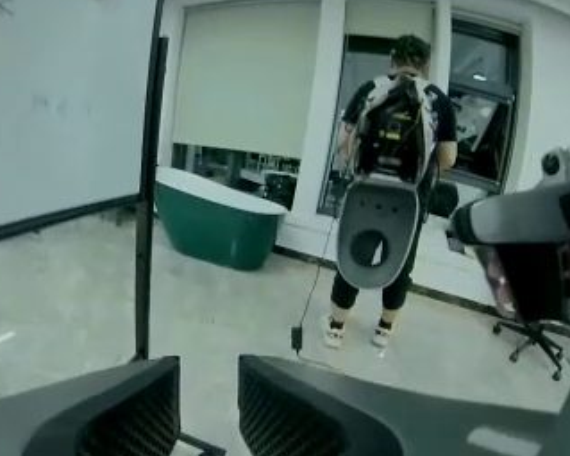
how about point 190,253, is it farther than 500 centimeters from the camera
Answer yes or no.
no
Is distance camera to point 299,283 smaller than 400 centimeters? Answer yes or no.
yes
What is the distance between the camera and point 138,197? Reply in plain English.
The depth is 46 centimeters.
